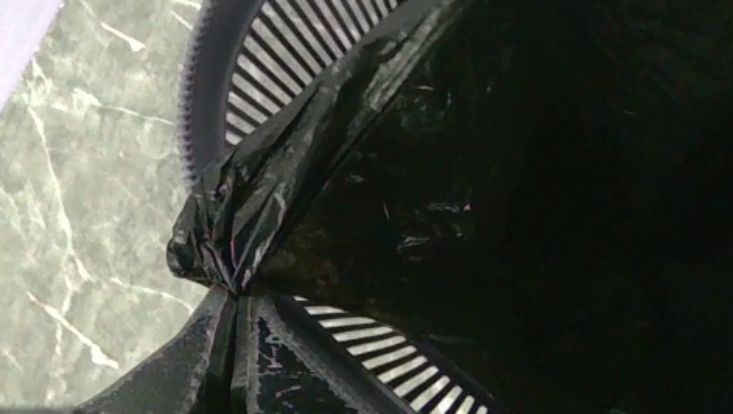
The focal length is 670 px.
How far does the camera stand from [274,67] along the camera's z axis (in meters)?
0.22

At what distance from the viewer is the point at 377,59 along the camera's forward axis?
5.17 inches

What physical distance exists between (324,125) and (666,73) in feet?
0.31

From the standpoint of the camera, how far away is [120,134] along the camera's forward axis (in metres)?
0.53

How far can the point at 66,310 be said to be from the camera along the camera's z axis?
0.51 metres

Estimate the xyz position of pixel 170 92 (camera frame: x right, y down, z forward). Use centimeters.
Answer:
(-15.7, -9.1, 52.2)

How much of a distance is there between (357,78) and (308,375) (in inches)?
2.43

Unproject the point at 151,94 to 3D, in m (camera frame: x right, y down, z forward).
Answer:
(-0.174, -0.091, 0.525)

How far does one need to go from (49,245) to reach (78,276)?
0.132 ft

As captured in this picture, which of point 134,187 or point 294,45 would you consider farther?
point 134,187

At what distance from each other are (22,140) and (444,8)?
0.51 metres

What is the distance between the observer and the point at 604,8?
15.9 cm

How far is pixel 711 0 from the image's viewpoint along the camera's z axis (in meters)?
0.17

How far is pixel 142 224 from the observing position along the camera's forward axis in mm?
507

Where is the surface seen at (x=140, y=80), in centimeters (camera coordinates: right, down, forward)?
(-18.4, -10.4, 52.9)

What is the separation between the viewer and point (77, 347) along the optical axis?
50.1cm

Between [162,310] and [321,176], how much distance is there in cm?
40.1

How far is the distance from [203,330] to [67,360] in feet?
1.50

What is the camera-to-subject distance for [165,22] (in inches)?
21.01
